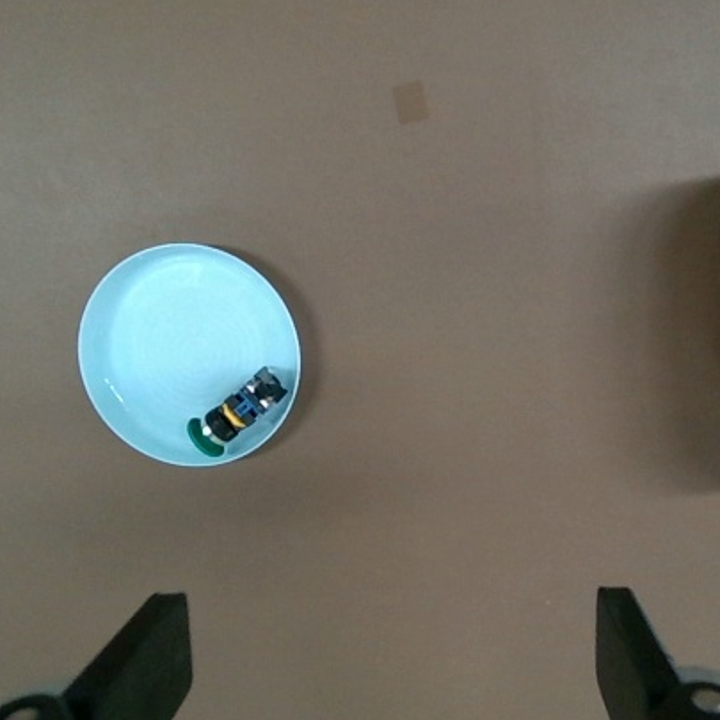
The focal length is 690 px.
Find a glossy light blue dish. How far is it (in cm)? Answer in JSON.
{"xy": [184, 320], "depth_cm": 57.0}
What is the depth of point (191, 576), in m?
0.607
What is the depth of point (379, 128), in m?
0.541
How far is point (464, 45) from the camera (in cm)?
52.8
